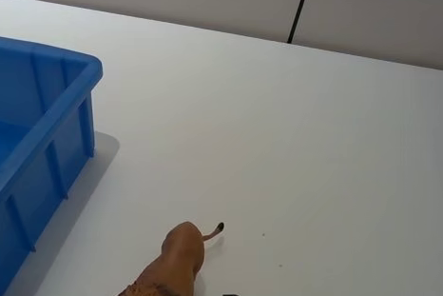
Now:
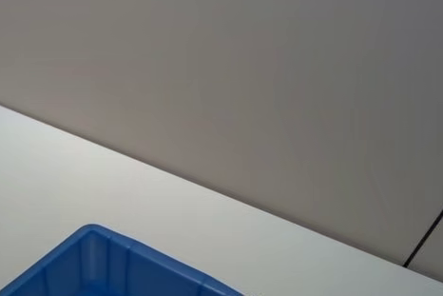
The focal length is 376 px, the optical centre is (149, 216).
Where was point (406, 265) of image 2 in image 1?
[290, 40]
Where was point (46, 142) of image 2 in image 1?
out of view
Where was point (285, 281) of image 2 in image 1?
[159, 72]
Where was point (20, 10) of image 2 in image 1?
out of view
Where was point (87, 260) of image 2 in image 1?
out of view
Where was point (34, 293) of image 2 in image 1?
out of view
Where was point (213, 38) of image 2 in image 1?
out of view
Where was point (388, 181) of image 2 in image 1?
out of view
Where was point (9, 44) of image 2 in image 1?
out of view
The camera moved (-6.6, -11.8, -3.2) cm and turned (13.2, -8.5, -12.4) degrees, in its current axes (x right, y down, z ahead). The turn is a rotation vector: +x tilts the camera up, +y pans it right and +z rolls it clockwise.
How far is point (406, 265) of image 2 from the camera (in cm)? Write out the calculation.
Same point in image 1: (290, 40)
Lens distortion: small
Corrected for the turn = (290, 40) rotated by (-13.2, 8.5, 12.4) degrees = (371, 167)
Shift in y = 167 - 265 = -98 px
Pixels from centre = 167 - 216 = -49 px
Depth = (focal length * move down - pixels from centre * move ahead) / shift = (376 * (-11.8) - (-49) * (-3.2)) / (-98) = (-4436.8 - 156.8) / (-98) = -4593.6 / (-98) = 46.9 cm
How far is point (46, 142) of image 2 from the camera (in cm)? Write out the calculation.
Same point in image 1: out of view, so can't triangulate
Depth ~ 62.7 cm
